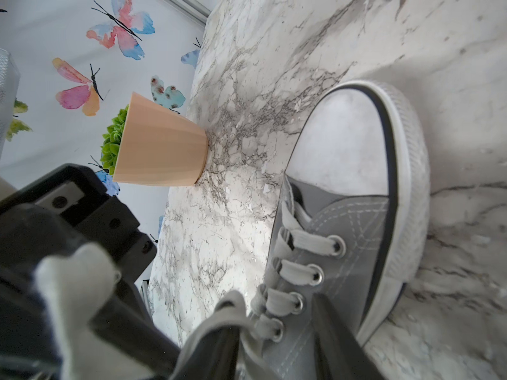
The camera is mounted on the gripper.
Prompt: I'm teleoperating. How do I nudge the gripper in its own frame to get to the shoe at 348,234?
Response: right 33 mm, up 30 mm and forward 12 mm

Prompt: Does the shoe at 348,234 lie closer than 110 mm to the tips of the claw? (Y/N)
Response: Y

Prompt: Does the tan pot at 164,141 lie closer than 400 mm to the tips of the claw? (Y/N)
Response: Y

